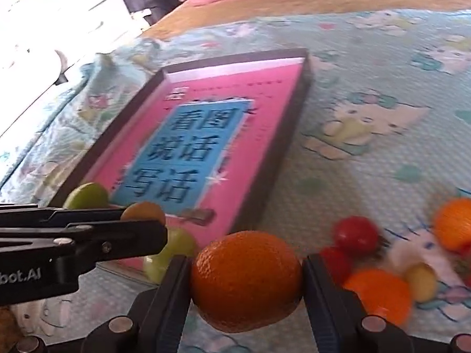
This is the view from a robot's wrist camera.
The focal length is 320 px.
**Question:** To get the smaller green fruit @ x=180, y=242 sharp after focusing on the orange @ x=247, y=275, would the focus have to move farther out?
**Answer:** Yes.

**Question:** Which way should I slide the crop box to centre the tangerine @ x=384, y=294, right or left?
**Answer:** Right.

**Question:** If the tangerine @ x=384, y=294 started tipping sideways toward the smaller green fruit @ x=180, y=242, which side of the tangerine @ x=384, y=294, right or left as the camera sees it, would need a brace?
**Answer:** Left.

